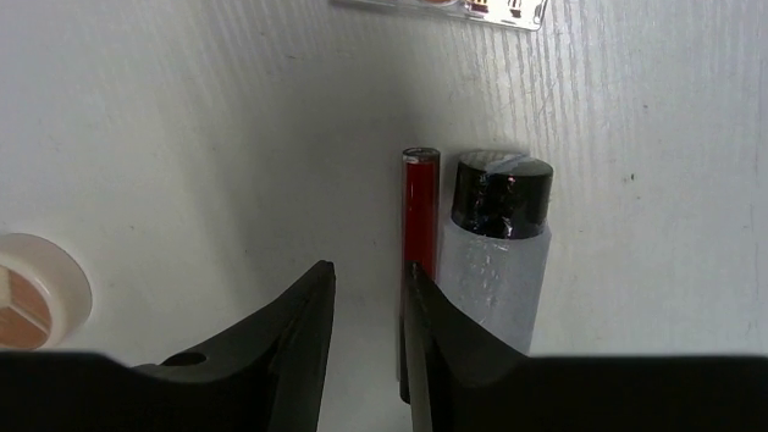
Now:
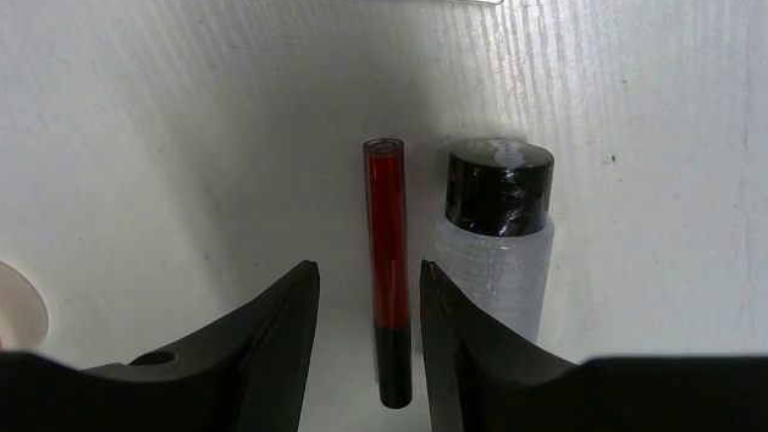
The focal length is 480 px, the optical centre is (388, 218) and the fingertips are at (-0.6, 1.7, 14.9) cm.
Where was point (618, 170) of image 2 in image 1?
[636, 188]
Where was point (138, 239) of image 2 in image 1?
[185, 230]
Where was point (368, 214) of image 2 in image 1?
[402, 215]
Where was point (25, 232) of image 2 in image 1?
[80, 218]
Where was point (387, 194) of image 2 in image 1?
[422, 197]
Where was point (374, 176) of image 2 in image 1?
[409, 180]
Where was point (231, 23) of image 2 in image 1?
[290, 36]
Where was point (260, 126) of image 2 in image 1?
[308, 130]
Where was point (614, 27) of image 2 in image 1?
[638, 56]
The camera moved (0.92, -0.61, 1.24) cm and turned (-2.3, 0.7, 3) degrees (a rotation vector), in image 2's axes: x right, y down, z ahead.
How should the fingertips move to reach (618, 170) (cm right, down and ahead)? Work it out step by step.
In image 1: (636, 188)
Lens distortion: small
Corrected for the turn = (636, 188) rotated by (2.3, -0.7, -3) degrees = (627, 156)
Parallax in y = 156 - 170 = -14 px
Pixels from centre = 156 - 218 = -62 px
Depth = (focal length * move down - pixels from centre * move ahead) / parallax = (480 * (-0.61) - (-62) * 1.24) / (-14) = (-292.8 - (-76.88)) / (-14) = -215.92 / (-14) = 15.4 cm
Right of the camera = (x - centre x) * depth / focal length = (618 - 388) * 15.4 / 480 = 7.4 cm
Down from the camera = (y - centre y) * depth / focal length = (170 - 218) * 15.4 / 480 = -1.5 cm
Offset = (right, down, depth) - fingertips = (7.4, -1.5, 15.4) - (-0.6, 1.7, 14.9) = (8.0, -3.2, 0.5) cm
Between the fingers? no
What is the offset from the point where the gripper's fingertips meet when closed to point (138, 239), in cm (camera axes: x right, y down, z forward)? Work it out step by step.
In image 1: (185, 230)
Lens distortion: small
Corrected for the turn = (185, 230) rotated by (2.3, -0.7, -3) degrees = (179, 222)
Parallax in x = 179 - 138 = 41 px
Pixels from centre = 179 - 388 = -209 px
Depth = (focal length * move right - pixels from centre * move ahead) / parallax = (480 * 0.92 - (-209) * 1.24) / 41 = (441.6 - (-259.16)) / 41 = 700.76 / 41 = 17.1 cm
Right of the camera = (x - centre x) * depth / focal length = (138 - 388) * 17.1 / 480 = -8.9 cm
Down from the camera = (y - centre y) * depth / focal length = (239 - 218) * 17.1 / 480 = 0.7 cm
Offset = (right, down, depth) - fingertips = (-8.9, 0.7, 17.1) - (-0.6, 1.7, 14.9) = (-8.3, -1.0, 2.2) cm
Between the fingers? no
